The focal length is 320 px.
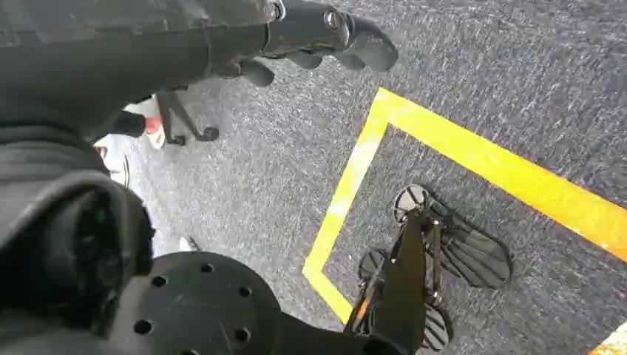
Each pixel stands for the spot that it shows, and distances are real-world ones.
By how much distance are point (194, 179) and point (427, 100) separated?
0.67 meters

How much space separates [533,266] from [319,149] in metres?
0.36

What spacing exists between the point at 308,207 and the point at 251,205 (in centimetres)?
17.5

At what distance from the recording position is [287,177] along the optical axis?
25.12 inches

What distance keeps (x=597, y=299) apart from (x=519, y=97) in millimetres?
232

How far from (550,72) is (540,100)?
0.03 m

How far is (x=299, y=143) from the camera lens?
23.96 inches

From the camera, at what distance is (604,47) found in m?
0.32

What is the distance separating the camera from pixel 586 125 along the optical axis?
327mm

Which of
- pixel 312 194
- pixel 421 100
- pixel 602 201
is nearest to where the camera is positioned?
pixel 602 201

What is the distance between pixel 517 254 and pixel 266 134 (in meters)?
0.49

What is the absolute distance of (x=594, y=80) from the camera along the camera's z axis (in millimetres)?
321

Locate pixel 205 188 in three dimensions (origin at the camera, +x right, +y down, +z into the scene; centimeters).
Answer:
(-30.0, 2.6, 83.8)

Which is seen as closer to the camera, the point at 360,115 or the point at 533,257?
the point at 533,257

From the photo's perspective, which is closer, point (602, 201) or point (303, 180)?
point (602, 201)

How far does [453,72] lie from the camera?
404mm

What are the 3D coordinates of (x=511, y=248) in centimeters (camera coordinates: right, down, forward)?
(22.9, 8.2, 37.4)

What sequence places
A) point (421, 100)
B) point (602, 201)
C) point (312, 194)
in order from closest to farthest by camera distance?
point (602, 201) → point (421, 100) → point (312, 194)

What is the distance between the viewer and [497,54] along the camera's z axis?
372 millimetres

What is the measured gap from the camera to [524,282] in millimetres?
368

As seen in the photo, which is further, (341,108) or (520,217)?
(341,108)

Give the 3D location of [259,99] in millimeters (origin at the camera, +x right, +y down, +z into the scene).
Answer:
(-129, -171, 681)

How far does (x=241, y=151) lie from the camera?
0.73 m
